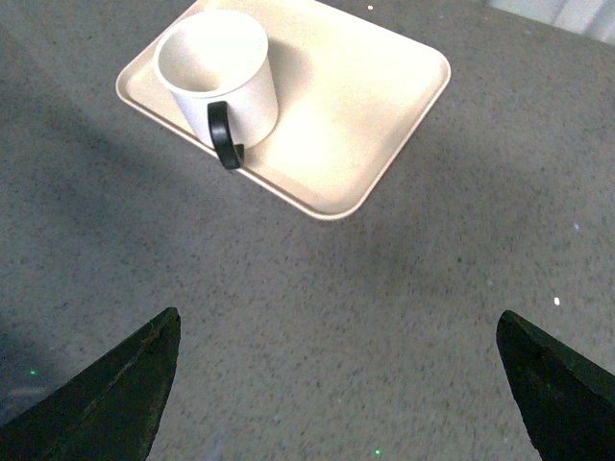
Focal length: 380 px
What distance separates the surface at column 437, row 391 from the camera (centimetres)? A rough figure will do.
27 centimetres

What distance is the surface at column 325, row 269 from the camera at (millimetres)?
315 millimetres

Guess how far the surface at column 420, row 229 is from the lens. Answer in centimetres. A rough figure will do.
32 centimetres

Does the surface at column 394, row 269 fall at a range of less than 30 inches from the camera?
Yes

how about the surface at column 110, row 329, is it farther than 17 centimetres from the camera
Yes

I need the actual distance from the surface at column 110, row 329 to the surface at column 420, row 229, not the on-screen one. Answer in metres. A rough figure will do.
0.27 metres

